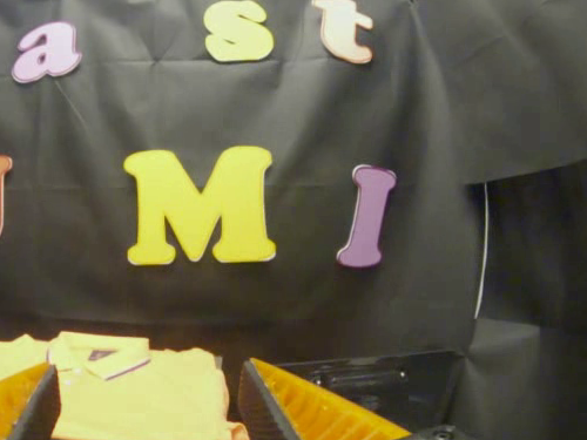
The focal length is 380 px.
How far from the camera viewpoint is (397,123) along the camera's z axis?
3.175 ft

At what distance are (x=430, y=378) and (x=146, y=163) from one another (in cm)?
83.6

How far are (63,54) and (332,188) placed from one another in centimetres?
84.2

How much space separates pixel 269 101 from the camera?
916 millimetres

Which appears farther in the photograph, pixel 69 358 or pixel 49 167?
pixel 49 167

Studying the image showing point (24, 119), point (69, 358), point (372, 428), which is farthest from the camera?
point (24, 119)

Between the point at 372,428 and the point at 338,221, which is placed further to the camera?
the point at 338,221

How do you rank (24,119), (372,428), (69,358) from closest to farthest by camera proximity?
(372,428) < (69,358) < (24,119)

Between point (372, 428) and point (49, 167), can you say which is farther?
point (49, 167)

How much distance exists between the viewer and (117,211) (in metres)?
0.839

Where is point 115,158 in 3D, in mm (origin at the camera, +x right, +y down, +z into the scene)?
(-427, -176, 841)

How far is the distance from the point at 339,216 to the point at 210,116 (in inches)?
16.60

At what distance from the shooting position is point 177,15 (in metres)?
0.882

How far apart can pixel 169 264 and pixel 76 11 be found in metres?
0.908

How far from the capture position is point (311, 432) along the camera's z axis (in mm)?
99

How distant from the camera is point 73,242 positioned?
2.708 ft

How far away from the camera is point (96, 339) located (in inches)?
20.28

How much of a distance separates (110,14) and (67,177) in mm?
581

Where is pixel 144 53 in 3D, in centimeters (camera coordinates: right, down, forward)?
(-35.9, -51.9, 86.3)

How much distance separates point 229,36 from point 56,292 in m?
0.921

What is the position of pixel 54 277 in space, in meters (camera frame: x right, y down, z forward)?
(-0.600, 0.176, 0.818)

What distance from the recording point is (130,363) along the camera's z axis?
47.4 centimetres

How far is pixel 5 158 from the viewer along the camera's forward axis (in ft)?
2.567
